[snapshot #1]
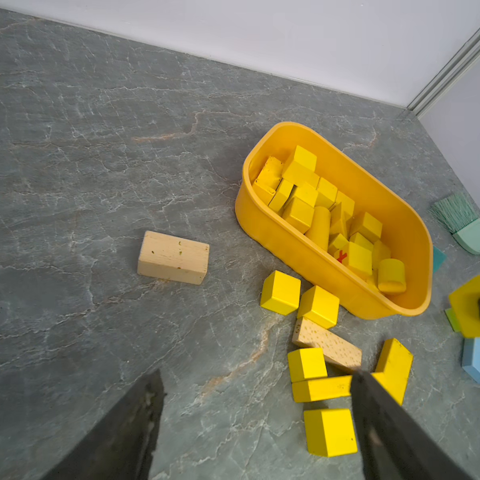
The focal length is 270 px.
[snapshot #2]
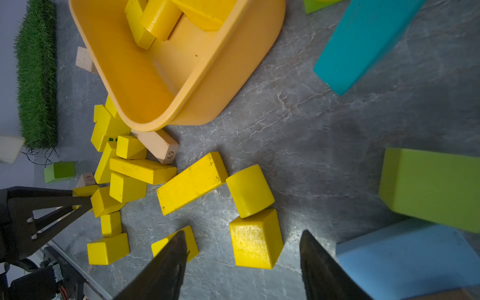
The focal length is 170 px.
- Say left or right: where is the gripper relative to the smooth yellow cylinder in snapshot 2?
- Right
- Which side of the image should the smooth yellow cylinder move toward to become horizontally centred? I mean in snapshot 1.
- Left
